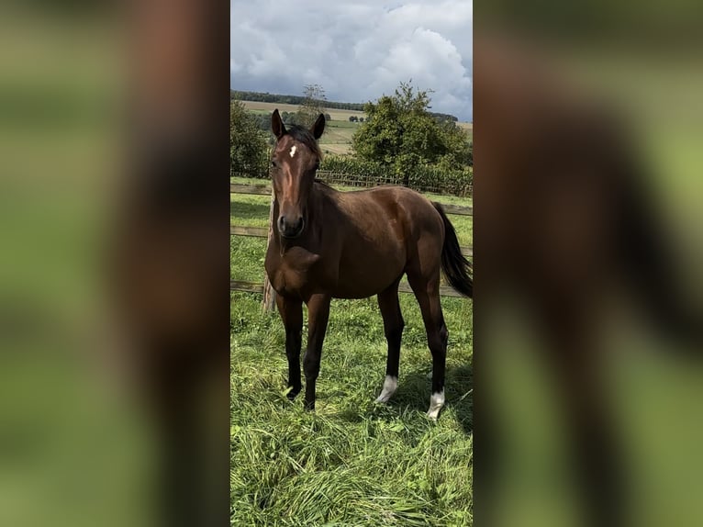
Query: How big is the bay horse along its longest side in m? Answer in a sentence.
Result: It's 2.05 m long.
